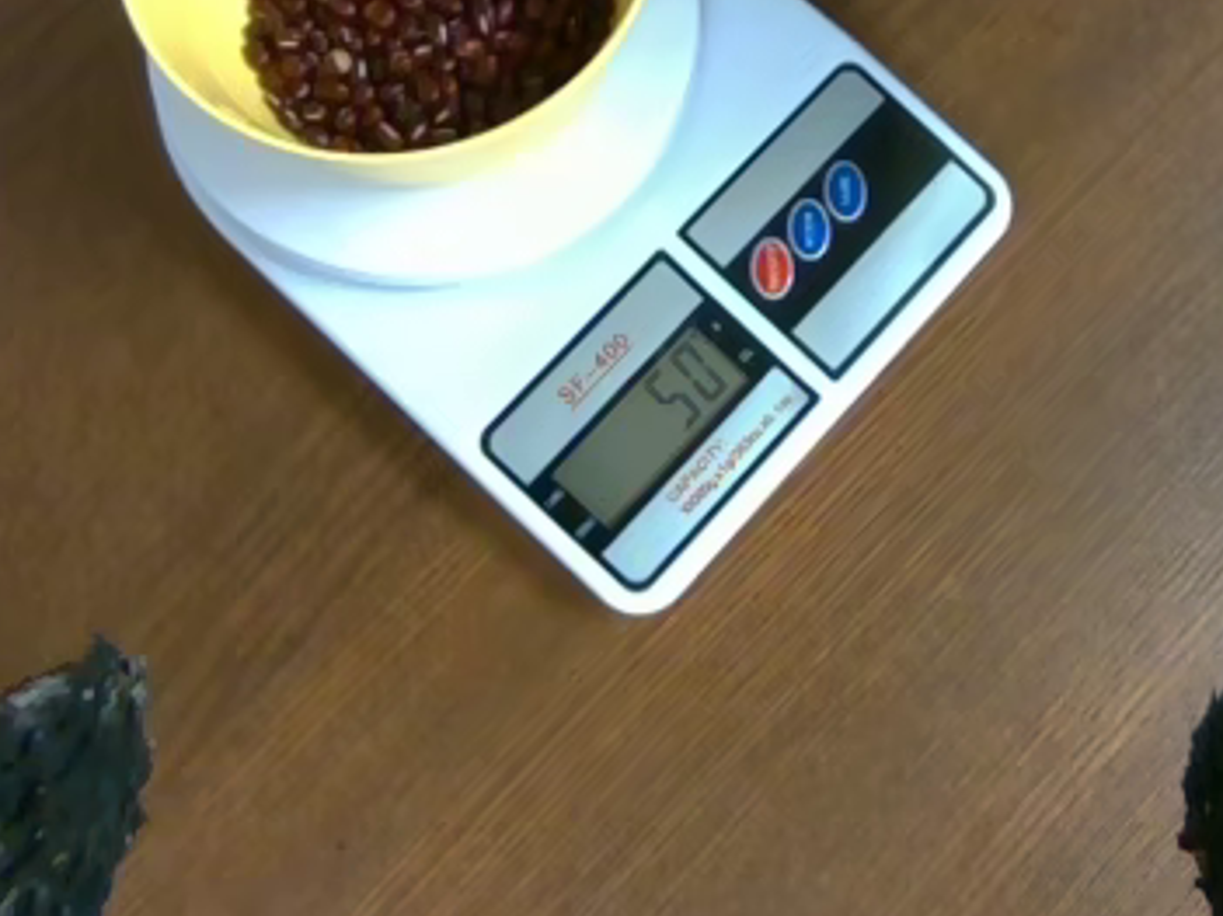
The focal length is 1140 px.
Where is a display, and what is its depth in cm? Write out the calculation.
Pixel: (688, 388)
Edges: (582, 500), (720, 352)
Size in the image = √((720 − 582)² + (500 − 352)²) = 202 px
Real size ≈ 5.1 cm
Distance = focal length × real size / size in the image = 1140 × 5.1 / 202 = 28.8 cm
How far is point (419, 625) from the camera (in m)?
0.291
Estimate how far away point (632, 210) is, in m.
0.292
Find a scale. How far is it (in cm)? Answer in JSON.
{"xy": [625, 311], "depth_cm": 28.8}
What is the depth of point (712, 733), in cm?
28.5
